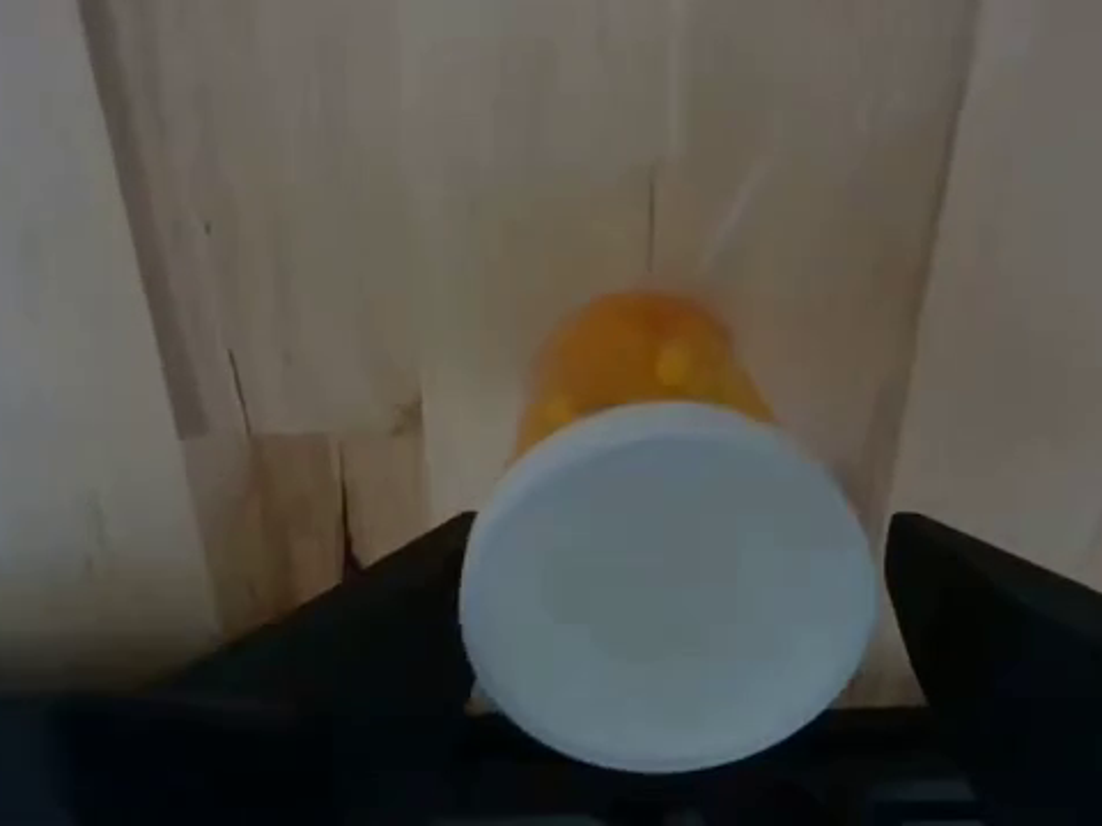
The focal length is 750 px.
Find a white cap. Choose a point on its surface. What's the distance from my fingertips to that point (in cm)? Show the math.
Where the fingertips would meet: pixel (700, 550), depth ~ 11.0 cm
White cap: pixel (669, 595), depth ~ 8.9 cm
Ahead = object depth - fingertip depth = 8.9 - 11.0 = -2.1 cm
Right of the fingertips ~ -0.6 cm
Down from the fingertips ~ 0.2 cm
Straight-line distance = sqrt(ahead**2 + right**2 + down**2) = sqrt((-2.1)**2 + (-0.6)**2 + 0.2**2) = 2.2 cm
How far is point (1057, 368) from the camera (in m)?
0.152
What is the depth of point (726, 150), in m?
0.131
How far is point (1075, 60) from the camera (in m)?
0.128
